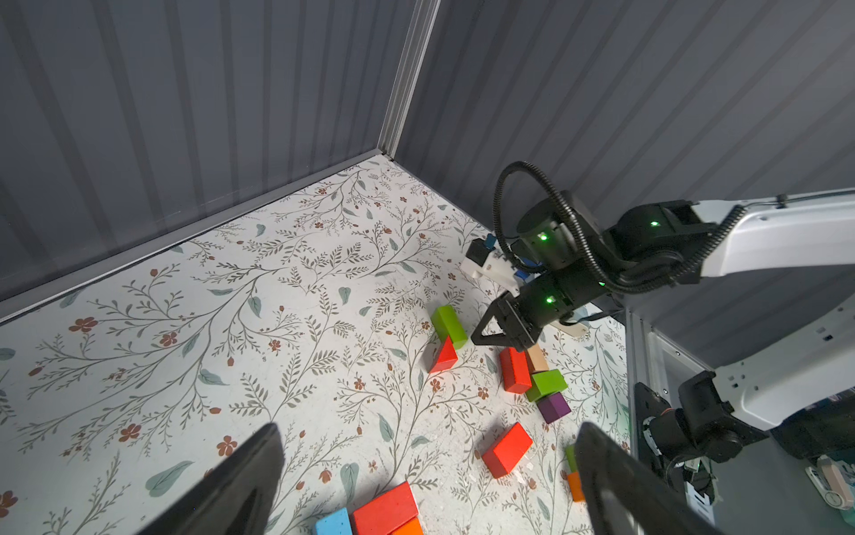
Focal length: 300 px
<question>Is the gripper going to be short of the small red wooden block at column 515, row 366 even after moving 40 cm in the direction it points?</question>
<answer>no</answer>
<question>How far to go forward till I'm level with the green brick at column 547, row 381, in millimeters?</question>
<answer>270 mm</answer>
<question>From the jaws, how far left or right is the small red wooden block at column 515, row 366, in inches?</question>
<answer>5.2 in to the right</answer>
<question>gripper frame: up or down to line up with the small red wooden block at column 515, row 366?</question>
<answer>down</answer>
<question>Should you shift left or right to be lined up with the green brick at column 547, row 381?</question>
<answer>right</answer>
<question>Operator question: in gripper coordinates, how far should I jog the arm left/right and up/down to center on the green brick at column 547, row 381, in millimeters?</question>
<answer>183 mm to the right; 263 mm down</answer>
